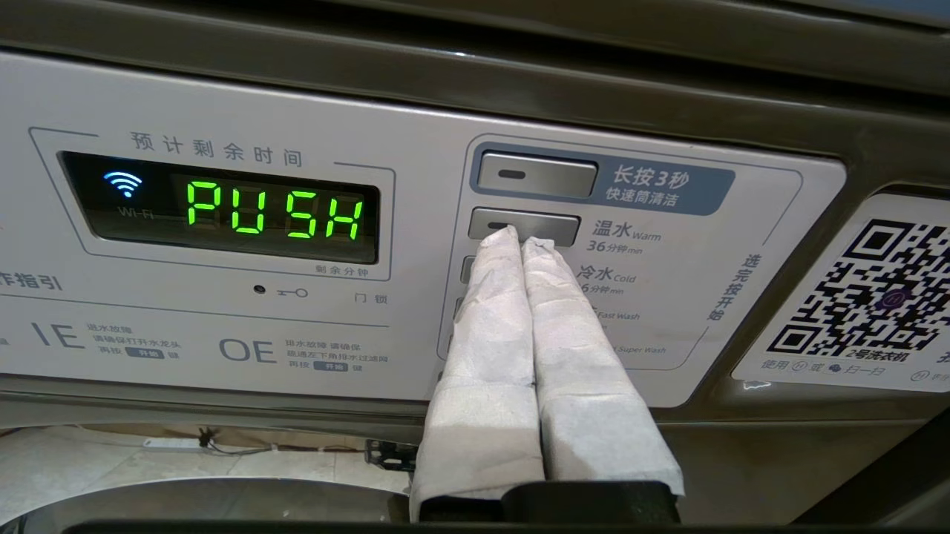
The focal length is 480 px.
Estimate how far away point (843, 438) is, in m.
0.230
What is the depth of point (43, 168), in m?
0.108
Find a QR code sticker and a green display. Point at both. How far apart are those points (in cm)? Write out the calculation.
QR code sticker: at (876, 292), depth ≈ 15.6 cm
Green display: at (274, 210), depth ≈ 11.7 cm
Offset across the image ≈ 18.1 cm
Depth offset = 15.6 - 11.7 = 3.9 cm
Total distance = √(offset across the image² + depth offset²) = √(18.1² + 3.9²) = 18.5 cm
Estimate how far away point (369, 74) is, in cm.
9.9
